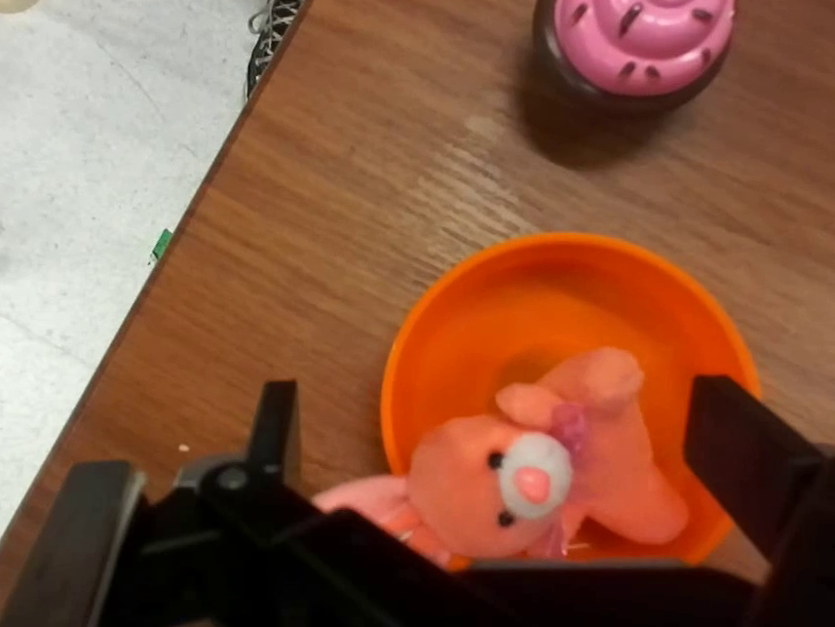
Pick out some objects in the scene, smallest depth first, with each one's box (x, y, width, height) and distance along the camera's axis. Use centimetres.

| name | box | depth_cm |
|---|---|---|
| pink stuffed bunny | [314, 348, 374, 217] | 16.0 |
| orange bowl | [381, 233, 379, 331] | 19.9 |

